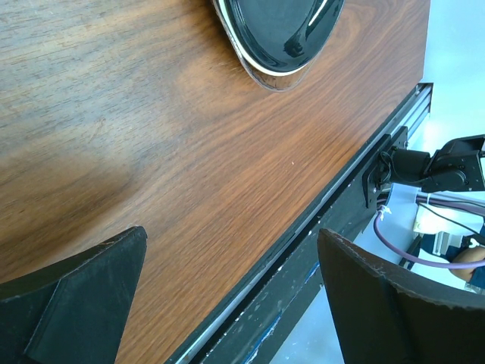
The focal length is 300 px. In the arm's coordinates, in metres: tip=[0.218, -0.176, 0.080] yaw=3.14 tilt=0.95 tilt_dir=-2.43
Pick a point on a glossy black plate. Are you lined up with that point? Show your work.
Glossy black plate: at (282, 33)
Where the gripper would land if it went straight down: (154, 200)
Offset right in the image ≈ 0.105 m
Offset up in the image ≈ 0.114 m
Image right, in the arm's axes = (cos(yaw), sin(yaw)) = (cos(3.14), sin(3.14)) = (-1.000, 0.002)
Image up, in the arm's axes = (-sin(yaw), cos(yaw)) = (-0.002, -1.000)
Move = offset right × image right + offset up × image up = 0.105 × (-1.000, 0.002) + 0.114 × (-0.002, -1.000) = (-0.105, -0.114) m
Target = tip + move = (0.218, -0.176) + (-0.105, -0.114) = (0.113, -0.290) m
Distance to move = √((-0.105)² + (-0.114)²) = 0.155 m
Lined up (within 0.02 m)? 0.155 ≥ 0.02, so no
